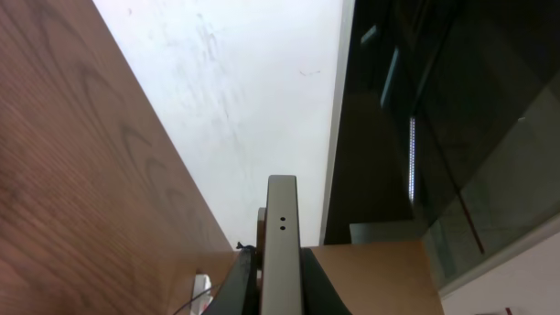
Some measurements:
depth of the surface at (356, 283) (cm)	109.6
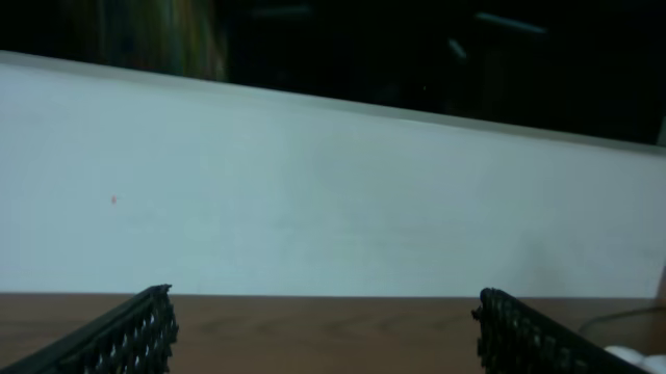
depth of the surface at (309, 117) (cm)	59.6
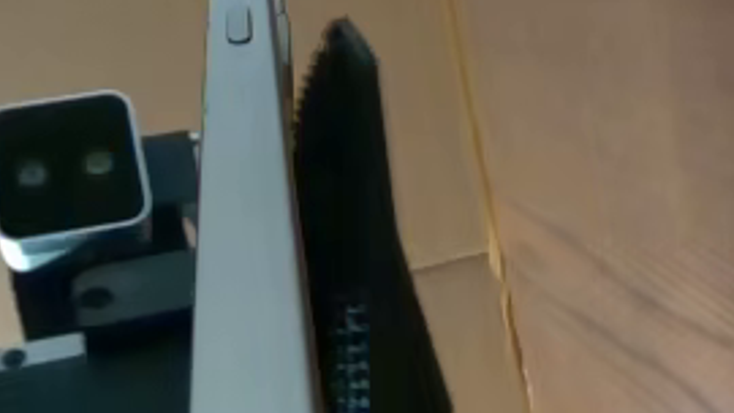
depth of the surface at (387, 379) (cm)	15.5
